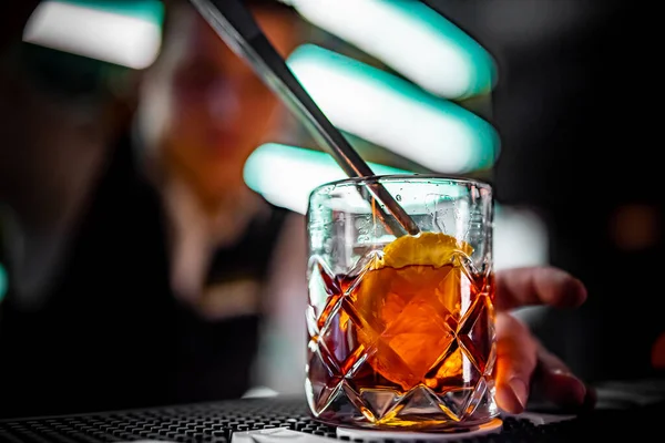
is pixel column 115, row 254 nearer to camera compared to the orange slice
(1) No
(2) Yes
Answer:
1
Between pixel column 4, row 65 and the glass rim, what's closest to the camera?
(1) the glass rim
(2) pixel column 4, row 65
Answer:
1
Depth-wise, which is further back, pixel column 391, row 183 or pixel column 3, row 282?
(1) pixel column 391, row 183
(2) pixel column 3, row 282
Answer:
2
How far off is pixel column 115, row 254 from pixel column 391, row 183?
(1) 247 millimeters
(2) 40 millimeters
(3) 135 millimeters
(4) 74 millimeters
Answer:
1
